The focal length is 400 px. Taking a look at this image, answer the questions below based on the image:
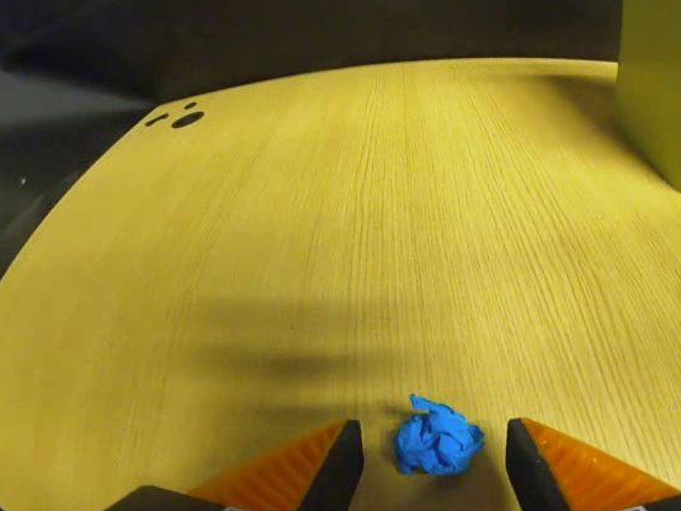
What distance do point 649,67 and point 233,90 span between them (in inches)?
22.63

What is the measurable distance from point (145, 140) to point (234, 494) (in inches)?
21.61

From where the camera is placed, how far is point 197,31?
482mm

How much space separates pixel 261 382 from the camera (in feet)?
0.644

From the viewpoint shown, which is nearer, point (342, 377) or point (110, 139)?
point (342, 377)

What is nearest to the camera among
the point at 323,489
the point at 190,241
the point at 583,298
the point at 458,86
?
the point at 323,489

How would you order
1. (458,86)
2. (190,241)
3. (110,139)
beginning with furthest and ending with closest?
(110,139), (458,86), (190,241)

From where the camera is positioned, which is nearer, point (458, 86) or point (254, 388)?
point (254, 388)

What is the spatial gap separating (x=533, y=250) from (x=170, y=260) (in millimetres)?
260

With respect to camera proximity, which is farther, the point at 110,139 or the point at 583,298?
the point at 110,139

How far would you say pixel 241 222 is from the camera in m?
0.301

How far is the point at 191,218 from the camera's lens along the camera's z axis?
32.2 cm

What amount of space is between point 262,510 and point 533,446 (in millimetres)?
90

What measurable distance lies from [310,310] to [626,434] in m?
0.183

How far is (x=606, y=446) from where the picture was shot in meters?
0.126

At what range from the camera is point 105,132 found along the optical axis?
0.627 m

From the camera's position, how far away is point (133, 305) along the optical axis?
25.9 cm

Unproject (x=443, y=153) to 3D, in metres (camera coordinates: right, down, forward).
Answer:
(0.086, -0.101, 0.320)

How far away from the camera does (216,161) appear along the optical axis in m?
0.390

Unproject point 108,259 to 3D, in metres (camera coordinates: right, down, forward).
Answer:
(-0.209, 0.004, 0.308)

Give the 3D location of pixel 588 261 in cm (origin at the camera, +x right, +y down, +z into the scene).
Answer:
(14.9, 0.5, 20.5)

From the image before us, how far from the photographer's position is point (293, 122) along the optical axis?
0.424m

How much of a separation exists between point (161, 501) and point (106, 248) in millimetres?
308
